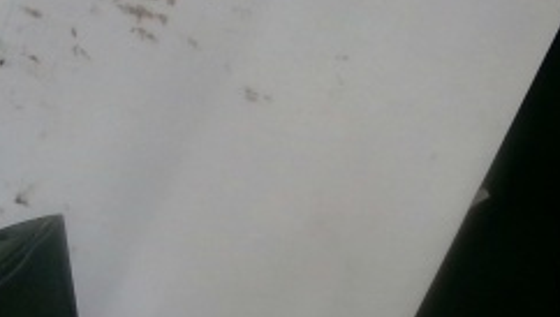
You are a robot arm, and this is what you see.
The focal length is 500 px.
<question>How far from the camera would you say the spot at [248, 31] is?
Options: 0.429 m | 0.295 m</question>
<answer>0.295 m</answer>
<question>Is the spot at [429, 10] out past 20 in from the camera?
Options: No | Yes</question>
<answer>No</answer>
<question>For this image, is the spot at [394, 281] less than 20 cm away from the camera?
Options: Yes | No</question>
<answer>No</answer>
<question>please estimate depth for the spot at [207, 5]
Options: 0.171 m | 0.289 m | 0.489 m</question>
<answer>0.289 m</answer>
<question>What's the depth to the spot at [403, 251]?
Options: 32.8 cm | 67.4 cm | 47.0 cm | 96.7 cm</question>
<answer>32.8 cm</answer>
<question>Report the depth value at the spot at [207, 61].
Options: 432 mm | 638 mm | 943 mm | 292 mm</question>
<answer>292 mm</answer>
